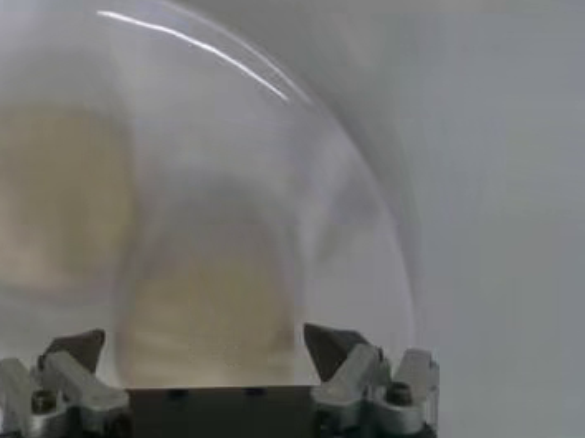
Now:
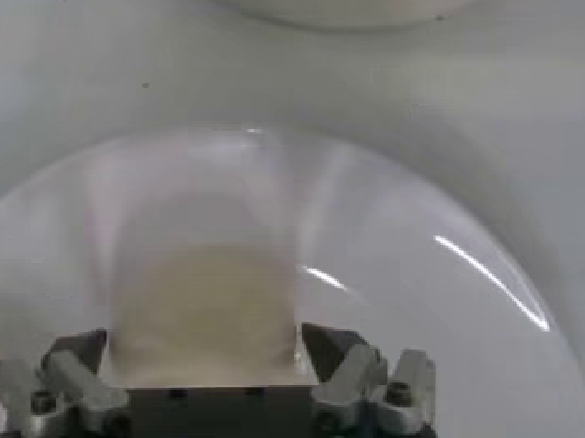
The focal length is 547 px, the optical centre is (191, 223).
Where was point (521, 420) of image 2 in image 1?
[352, 298]
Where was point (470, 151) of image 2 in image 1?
[339, 42]
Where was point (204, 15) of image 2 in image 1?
out of view
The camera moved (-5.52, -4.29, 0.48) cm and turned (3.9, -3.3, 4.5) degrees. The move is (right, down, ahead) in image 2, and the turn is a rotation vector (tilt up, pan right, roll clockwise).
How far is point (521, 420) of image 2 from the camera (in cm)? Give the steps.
In image 1: (352, 298)
Lens distortion: small
Corrected for the turn = (352, 298) rotated by (-3.9, 3.3, -4.5) degrees = (396, 324)
Shift in x = 396 − 521 = -125 px
Pixels from centre = 396 − 191 = 205 px
Depth = (focal length × move right − pixels from centre × move ahead) ÷ shift = (547 × (-5.52) − 205 × 0.48) ÷ (-125) = (-3019.44 − 98.4) ÷ (-125) = -3117.84 ÷ (-125) = 24.9 cm
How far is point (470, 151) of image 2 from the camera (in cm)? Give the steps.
In image 1: (339, 42)
Lens distortion: small
Corrected for the turn = (339, 42) rotated by (-3.9, 3.3, -4.5) degrees = (357, 68)
Shift in x = 357 − 470 = -113 px
Pixels from centre = 357 − 191 = 166 px
Depth = (focal length × move right − pixels from centre × move ahead) ÷ shift = (547 × (-5.52) − 166 × 0.48) ÷ (-113) = (-3019.44 − 79.68) ÷ (-113) = -3099.12 ÷ (-113) = 27.4 cm
